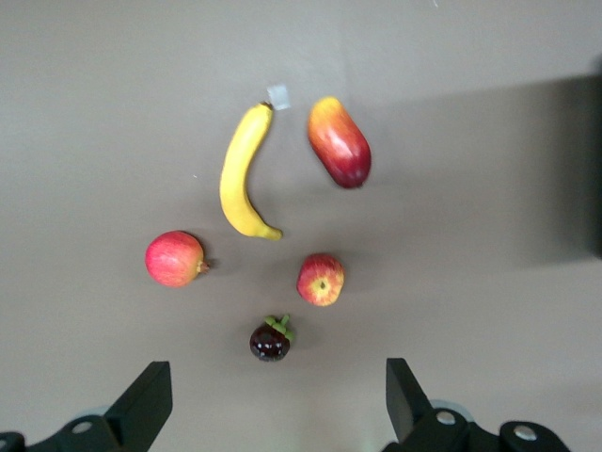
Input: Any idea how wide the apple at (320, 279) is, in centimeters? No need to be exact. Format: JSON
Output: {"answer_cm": 6}
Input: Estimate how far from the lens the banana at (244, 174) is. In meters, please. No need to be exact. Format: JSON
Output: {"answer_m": 0.49}
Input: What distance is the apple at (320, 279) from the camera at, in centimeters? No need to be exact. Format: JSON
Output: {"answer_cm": 50}
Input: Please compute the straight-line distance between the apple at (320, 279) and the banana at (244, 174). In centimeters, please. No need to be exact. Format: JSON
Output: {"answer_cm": 17}
